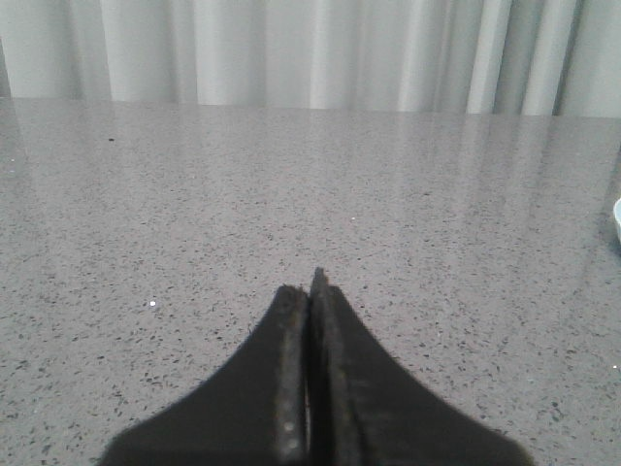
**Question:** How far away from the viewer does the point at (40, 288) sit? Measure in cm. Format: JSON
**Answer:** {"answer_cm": 26.9}

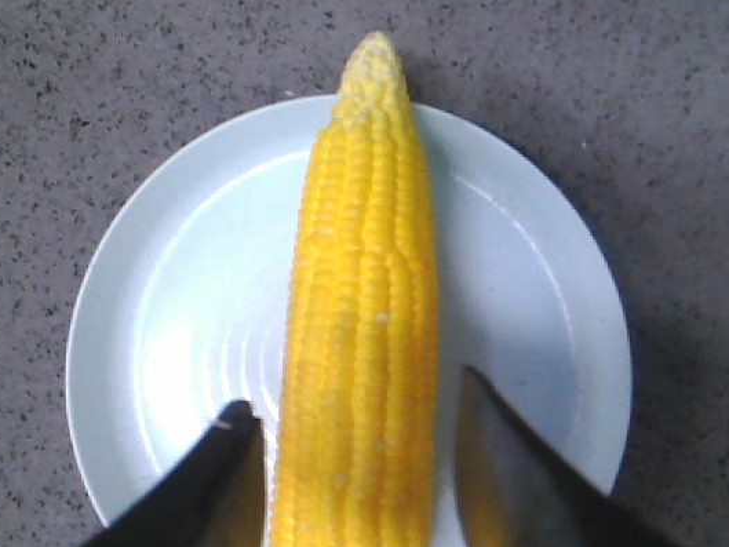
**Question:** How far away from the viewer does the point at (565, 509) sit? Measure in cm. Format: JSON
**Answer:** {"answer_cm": 7.8}

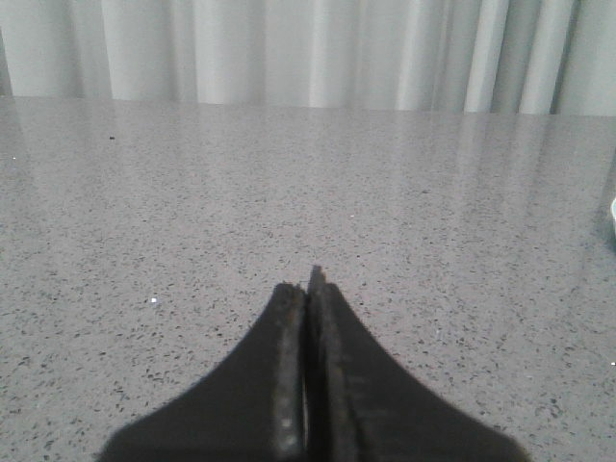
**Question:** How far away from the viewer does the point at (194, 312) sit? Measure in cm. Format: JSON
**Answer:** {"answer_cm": 25.0}

